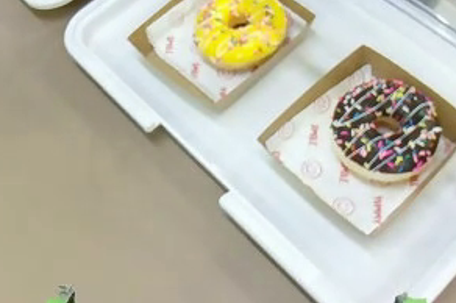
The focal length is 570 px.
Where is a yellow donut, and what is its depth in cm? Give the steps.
Position in the image: (242, 25)
Opposite edges: (195, 29), (286, 29)
Apparent size = 286 - 195 = 91 px
Actual size ≈ 9.0 cm
Distance = focal length · actual size / apparent size = 570 · 9.0 / 91 = 56.4 cm
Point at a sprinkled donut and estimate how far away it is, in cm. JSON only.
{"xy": [384, 127], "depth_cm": 45.7}
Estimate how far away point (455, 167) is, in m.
0.461
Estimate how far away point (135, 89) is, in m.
0.554
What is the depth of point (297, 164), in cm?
48.9
